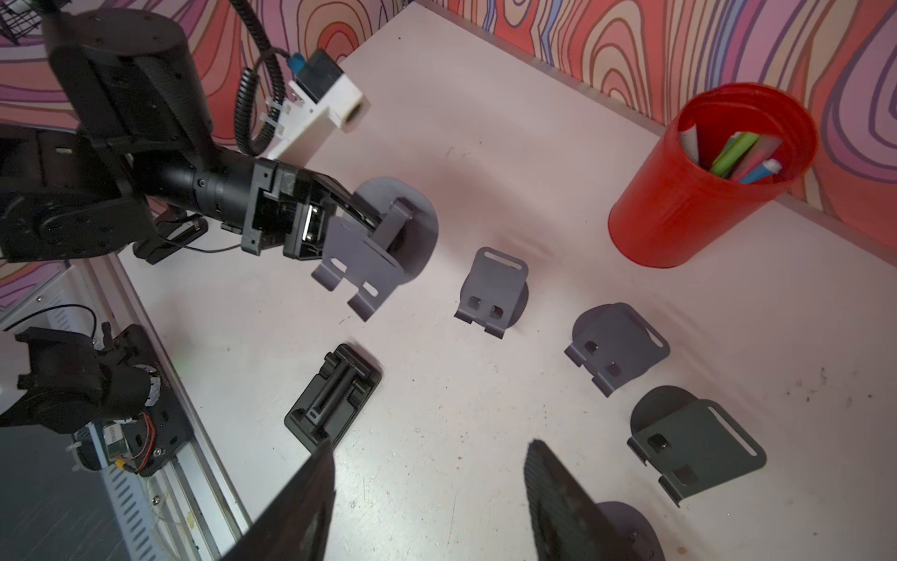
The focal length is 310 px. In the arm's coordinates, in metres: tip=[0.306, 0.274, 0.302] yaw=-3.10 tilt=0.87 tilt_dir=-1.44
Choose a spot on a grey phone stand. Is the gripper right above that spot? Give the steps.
Grey phone stand: pixel (363, 260)
Going straight down, the gripper lands at: (463, 434)
Offset right in the image ≈ -0.064 m
Offset up in the image ≈ 0.114 m
Image right, in the arm's axes = (cos(yaw), sin(yaw)) = (cos(-3.10), sin(-3.10)) = (-0.999, -0.042)
Image up, in the arm's axes = (-sin(yaw), cos(yaw)) = (0.042, -0.999)
Move = offset right × image right + offset up × image up = -0.064 × (-0.999, -0.042) + 0.114 × (0.042, -0.999) = (0.069, -0.111) m
New position = tip + move = (0.306, 0.274) + (0.069, -0.111) = (0.375, 0.163) m
Length of the move = √(0.069² + (-0.111)²) = 0.131 m
Lined up (within 0.02 m)? 0.131 ≥ 0.02, so no
